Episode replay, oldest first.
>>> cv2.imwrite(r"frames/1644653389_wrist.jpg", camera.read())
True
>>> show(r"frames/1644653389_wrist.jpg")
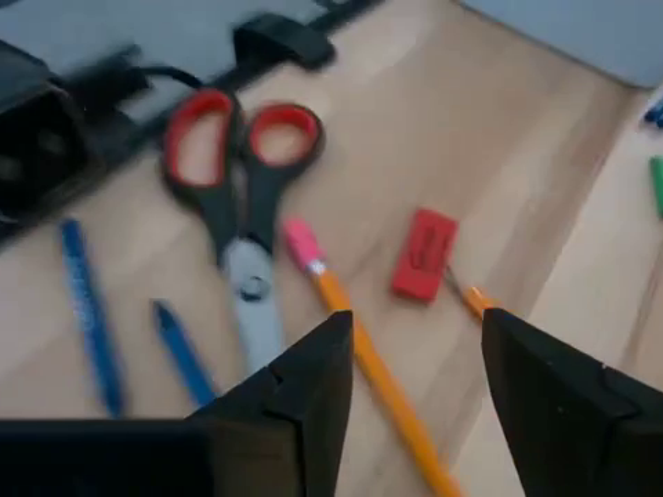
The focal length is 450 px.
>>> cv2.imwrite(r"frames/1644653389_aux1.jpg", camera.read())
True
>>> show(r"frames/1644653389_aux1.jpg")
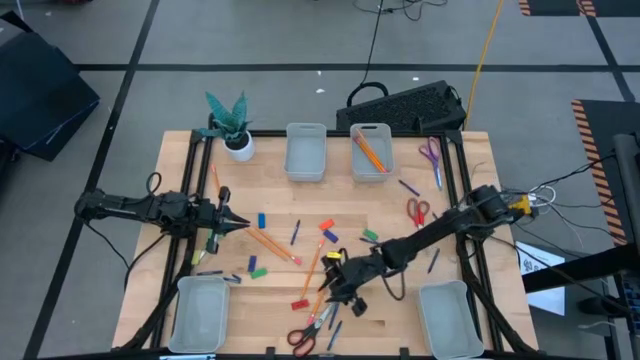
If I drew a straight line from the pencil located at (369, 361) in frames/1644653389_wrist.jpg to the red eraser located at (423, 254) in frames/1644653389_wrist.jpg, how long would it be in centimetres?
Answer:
5.4
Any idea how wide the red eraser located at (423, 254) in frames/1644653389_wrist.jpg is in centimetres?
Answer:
2.0
